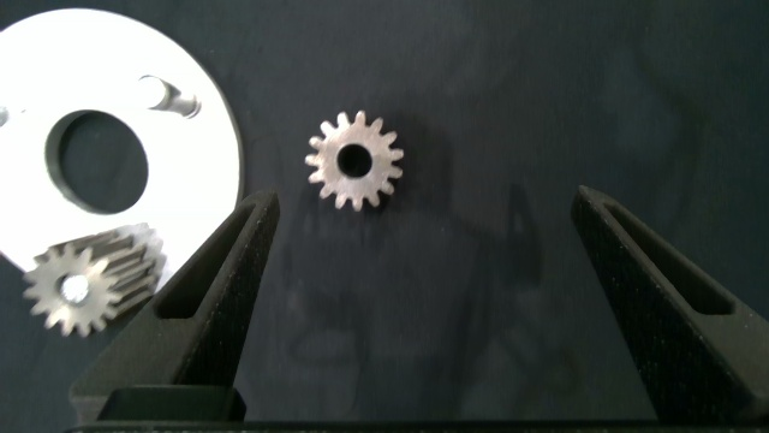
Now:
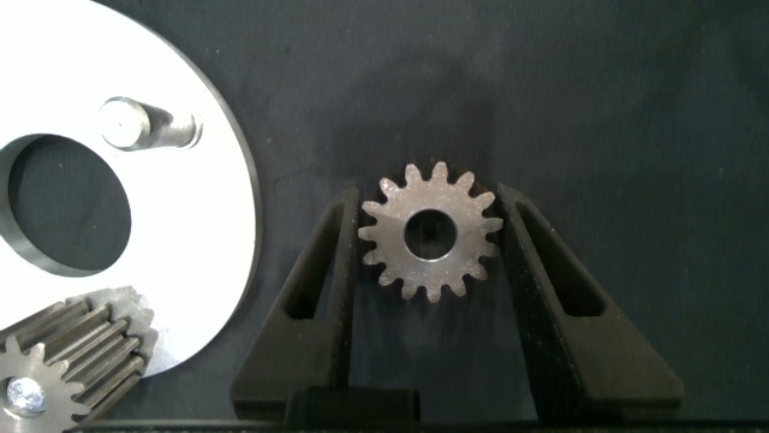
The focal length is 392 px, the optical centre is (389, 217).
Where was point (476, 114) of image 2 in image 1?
[391, 91]
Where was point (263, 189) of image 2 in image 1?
[245, 147]
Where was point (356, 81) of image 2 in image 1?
[308, 69]
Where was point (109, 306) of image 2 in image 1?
[131, 236]
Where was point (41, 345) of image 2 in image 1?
[87, 251]
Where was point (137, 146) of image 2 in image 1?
[159, 106]
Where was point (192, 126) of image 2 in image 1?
[194, 101]
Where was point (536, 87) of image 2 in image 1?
[431, 71]
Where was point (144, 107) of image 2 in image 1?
[164, 82]
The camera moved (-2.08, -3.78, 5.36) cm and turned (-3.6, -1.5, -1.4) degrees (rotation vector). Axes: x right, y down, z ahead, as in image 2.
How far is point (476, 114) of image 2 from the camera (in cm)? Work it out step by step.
Match in image 1: (391, 91)
Lens distortion: small
Without the rotation = (391, 91) rotated by (3.6, 1.5, 1.4) degrees = (405, 63)
Shift in x = 405 - 476 = -71 px
Pixels from centre = 405 - 389 = 16 px
Depth = (focal length × move right - pixels from centre × move ahead) / shift = (392 × (-2.08) - 16 × 5.36) / (-71) = (-815.36 - 85.76) / (-71) = -901.12 / (-71) = 12.7 cm
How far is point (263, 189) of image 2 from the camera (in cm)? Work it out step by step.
Match in image 1: (245, 147)
Lens distortion: small
Without the rotation = (245, 147) rotated by (3.6, 1.5, 1.4) degrees = (257, 119)
Shift in y = 119 - 189 = -70 px
Pixels from centre = 119 - 217 = -98 px
Depth = (focal length × move down - pixels from centre × move ahead) / shift = (392 × (-3.78) - (-98) × 5.36) / (-70) = (-1481.76 - (-525.28)) / (-70) = -956.48 / (-70) = 13.7 cm
